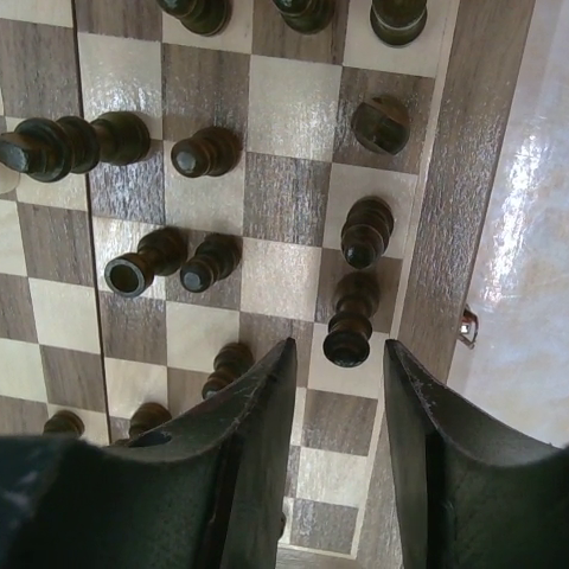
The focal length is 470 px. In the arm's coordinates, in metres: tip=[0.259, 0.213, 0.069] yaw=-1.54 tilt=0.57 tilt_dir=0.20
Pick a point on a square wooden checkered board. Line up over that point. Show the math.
Square wooden checkered board: at (61, 344)
Going straight down, the gripper lands at: (340, 351)
Error right in the picture ≈ -0.124 m
Error up in the picture ≈ -0.018 m
Picture right, in the arm's axes = (cos(yaw), sin(yaw)) = (cos(-1.54), sin(-1.54)) = (0.031, -1.000)
Picture up, in the arm's axes = (-sin(yaw), cos(yaw)) = (1.000, 0.031)
Move = error right × picture right + error up × picture up = -0.124 × (0.031, -1.000) + (-0.018) × (1.000, 0.031) = (-0.022, 0.123) m
Target = tip + move = (0.259, 0.213) + (-0.022, 0.123) = (0.237, 0.336) m
Length of the move = √((-0.022)² + 0.123²) = 0.125 m
Lined up to begin with (within 0.02 m)? 0.125 ≥ 0.02, so no
